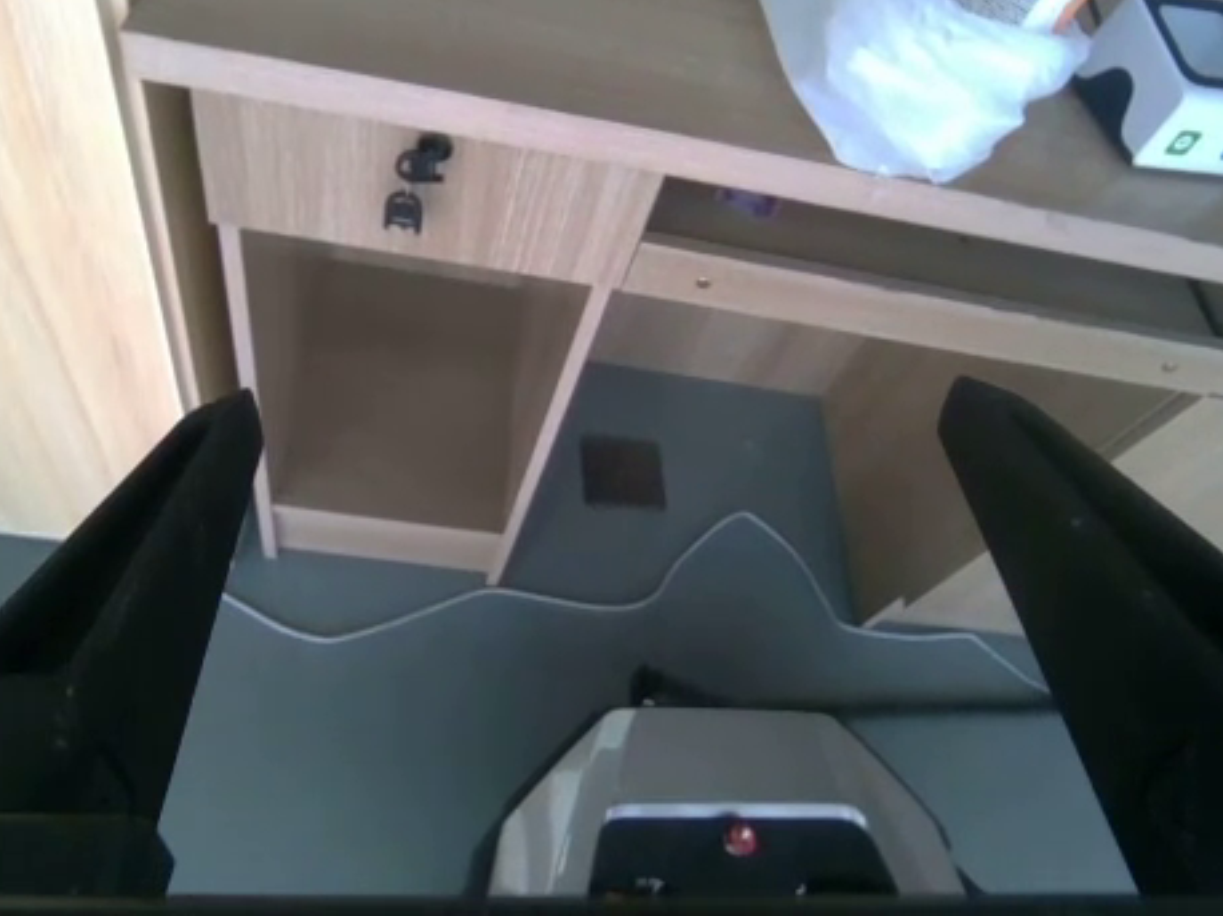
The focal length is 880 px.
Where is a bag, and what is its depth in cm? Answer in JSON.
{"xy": [917, 76], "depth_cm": 47.9}
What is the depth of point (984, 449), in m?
0.12
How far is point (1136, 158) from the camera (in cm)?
58.8
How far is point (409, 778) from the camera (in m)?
0.97
